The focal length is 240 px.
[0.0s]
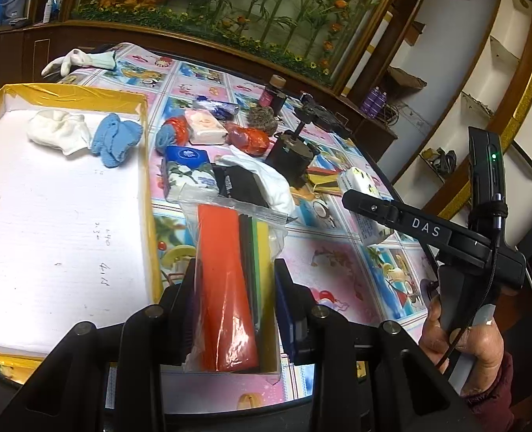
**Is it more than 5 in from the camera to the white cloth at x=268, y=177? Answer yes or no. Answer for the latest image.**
Yes

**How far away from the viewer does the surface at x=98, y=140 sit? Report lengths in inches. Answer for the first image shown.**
8.0

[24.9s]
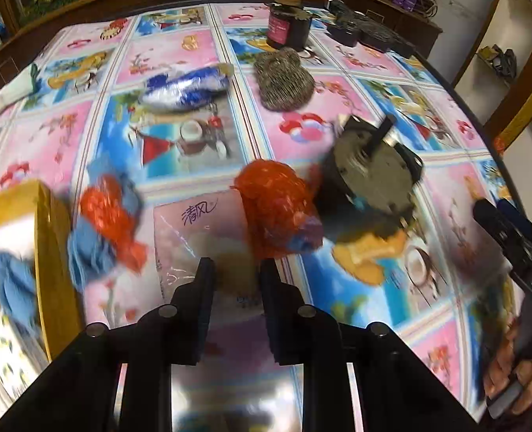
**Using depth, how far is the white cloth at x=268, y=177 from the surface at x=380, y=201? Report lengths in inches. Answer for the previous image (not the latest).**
5.1

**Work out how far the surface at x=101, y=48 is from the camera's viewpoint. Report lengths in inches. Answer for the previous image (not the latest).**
17.3

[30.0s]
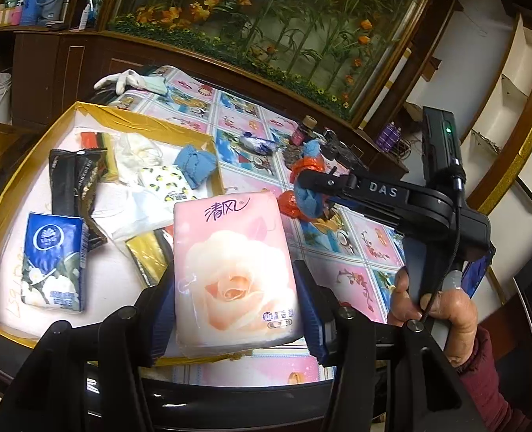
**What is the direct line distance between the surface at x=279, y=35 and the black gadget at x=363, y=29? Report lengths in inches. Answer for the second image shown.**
7.3

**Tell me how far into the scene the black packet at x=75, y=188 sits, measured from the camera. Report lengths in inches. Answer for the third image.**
6.8

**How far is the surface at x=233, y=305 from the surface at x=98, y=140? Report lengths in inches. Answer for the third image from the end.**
9.0

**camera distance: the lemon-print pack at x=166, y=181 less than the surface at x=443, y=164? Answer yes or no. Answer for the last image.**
No

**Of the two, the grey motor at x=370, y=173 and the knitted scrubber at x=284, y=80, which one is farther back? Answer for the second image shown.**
knitted scrubber

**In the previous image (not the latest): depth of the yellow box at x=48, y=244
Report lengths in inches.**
4.0

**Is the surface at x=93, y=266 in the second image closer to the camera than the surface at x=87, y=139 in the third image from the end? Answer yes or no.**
Yes

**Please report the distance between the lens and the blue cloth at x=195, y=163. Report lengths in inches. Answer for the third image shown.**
11.5

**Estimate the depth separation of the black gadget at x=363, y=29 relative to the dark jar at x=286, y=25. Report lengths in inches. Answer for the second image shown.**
2.8

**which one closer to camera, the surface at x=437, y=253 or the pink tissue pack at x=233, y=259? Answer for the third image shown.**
pink tissue pack at x=233, y=259

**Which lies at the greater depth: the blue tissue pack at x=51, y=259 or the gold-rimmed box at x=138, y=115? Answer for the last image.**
gold-rimmed box

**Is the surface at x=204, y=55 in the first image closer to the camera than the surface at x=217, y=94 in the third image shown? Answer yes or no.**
No

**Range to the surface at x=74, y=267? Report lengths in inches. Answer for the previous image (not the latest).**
4.2

